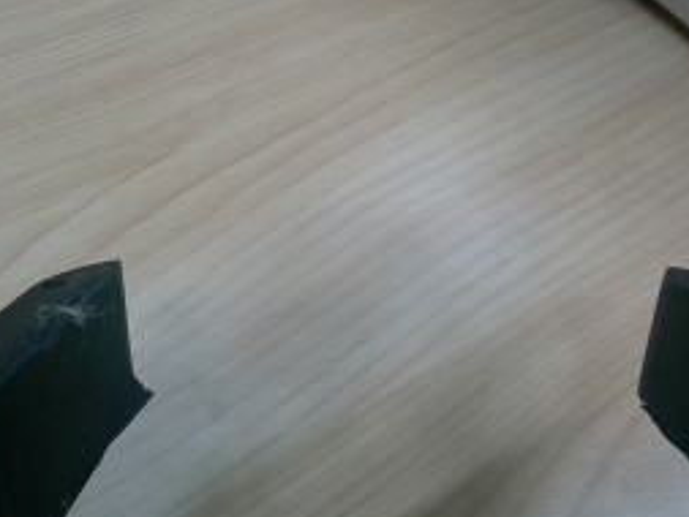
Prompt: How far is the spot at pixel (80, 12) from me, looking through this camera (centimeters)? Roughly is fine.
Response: 19cm

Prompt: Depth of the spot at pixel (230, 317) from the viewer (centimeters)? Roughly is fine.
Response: 14cm

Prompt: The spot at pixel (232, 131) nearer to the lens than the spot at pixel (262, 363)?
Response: No

